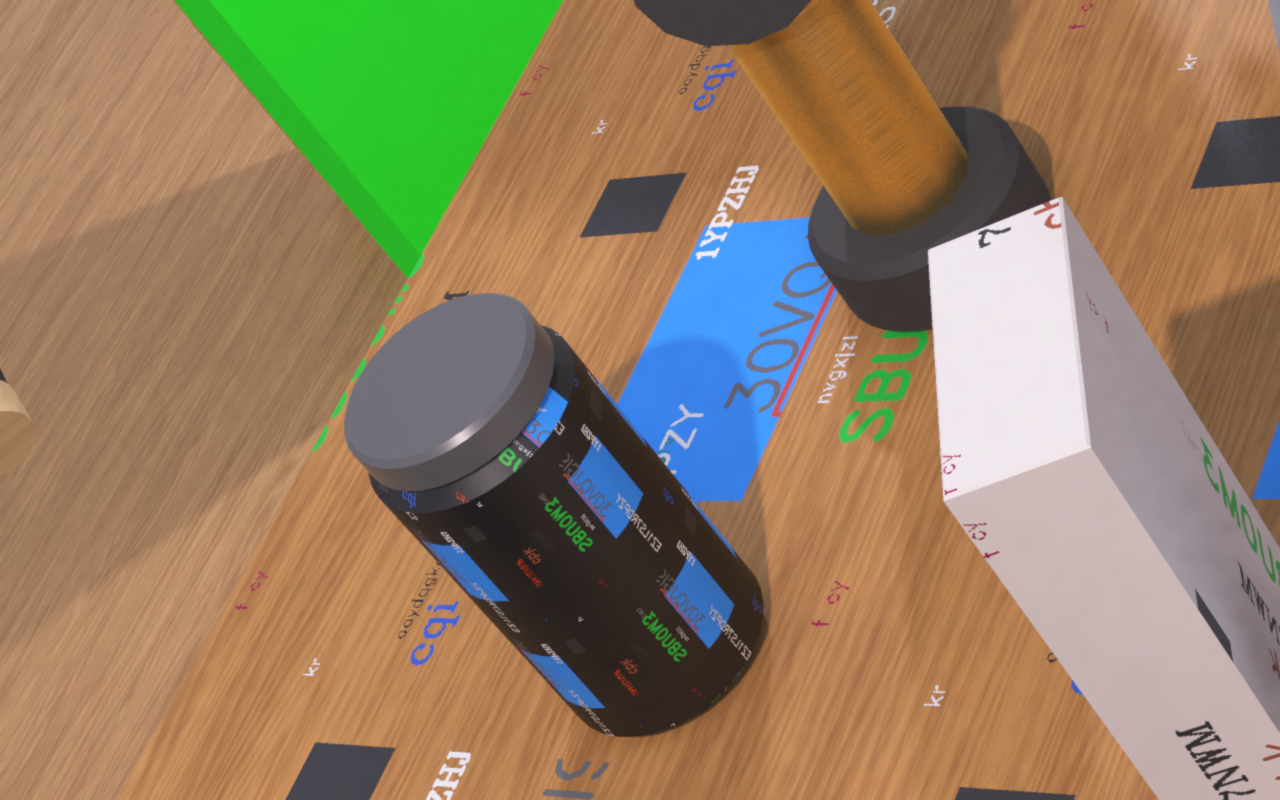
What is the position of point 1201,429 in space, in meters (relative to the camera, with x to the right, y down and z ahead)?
(0.152, 0.008, 0.788)

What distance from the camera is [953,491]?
2.252 ft

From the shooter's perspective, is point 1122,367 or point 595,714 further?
point 595,714

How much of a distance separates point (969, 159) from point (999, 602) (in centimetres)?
17.5

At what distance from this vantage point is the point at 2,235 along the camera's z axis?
2.922 metres

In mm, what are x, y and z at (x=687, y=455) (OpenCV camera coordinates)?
(17, 20, 1036)

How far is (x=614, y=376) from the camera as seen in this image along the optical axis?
1.089 metres

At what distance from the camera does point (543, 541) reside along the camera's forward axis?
883 millimetres

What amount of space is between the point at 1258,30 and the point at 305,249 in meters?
1.659

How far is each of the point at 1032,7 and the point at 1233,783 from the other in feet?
1.397

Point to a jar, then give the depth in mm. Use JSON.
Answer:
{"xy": [554, 514], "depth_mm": 879}

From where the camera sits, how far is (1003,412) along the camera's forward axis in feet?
2.281

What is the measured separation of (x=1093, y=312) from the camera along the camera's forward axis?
72.3cm

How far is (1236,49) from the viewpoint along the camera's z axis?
102.4 cm

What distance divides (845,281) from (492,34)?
145.0cm

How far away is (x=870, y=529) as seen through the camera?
96.1 centimetres

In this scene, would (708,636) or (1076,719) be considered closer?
(1076,719)

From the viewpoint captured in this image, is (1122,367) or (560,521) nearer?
(1122,367)
